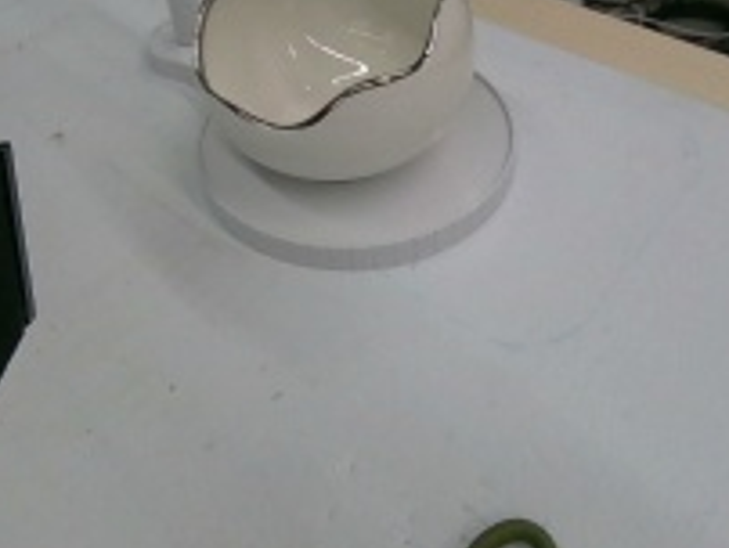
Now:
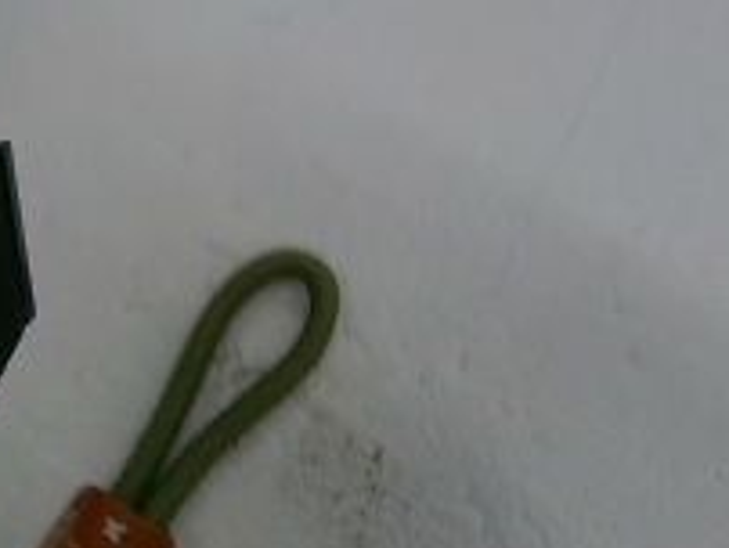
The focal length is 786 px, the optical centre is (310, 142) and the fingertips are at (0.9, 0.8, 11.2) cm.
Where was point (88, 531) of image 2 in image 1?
out of view
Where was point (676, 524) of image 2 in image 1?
out of view
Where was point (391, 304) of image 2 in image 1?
out of view
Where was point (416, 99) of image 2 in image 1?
[616, 421]
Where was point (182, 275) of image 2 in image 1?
[446, 527]
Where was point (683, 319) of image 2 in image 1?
out of view
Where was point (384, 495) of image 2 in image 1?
out of view
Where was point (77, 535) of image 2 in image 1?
out of view
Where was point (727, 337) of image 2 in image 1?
out of view
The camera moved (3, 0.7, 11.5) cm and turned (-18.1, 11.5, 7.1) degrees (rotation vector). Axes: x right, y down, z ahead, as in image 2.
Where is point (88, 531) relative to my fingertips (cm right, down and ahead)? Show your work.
Match in image 1: out of view, so can't triangulate
Depth ≈ 15.2 cm
Right of the camera = (x − centre x) × depth ÷ focal length = (88 − 310) × 15.2 ÷ 786 = -4.3 cm
Down from the camera = (y − centre y) × depth ÷ focal length = (531 − 142) × 15.2 ÷ 786 = 7.5 cm
From the fingertips = (right, down, depth) − fingertips = (-4.3, 7.5, 15.2) − (0.9, 0.8, 11.2) = (-5.2, 6.7, 4.0) cm
Between the fingers? no
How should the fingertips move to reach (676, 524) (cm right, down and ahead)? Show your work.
Match in image 1: out of view, so can't triangulate
Depth ≈ 15.8 cm
Right of the camera = (x − centre x) × depth ÷ focal length = (676 − 310) × 15.8 ÷ 786 = 7.4 cm
Down from the camera = (y − centre y) × depth ÷ focal length = (524 − 142) × 15.8 ÷ 786 = 7.7 cm
From the fingertips = (right, down, depth) − fingertips = (7.4, 7.7, 15.8) − (0.9, 0.8, 11.2) = (6.5, 6.9, 4.6) cm
Between the fingers? no
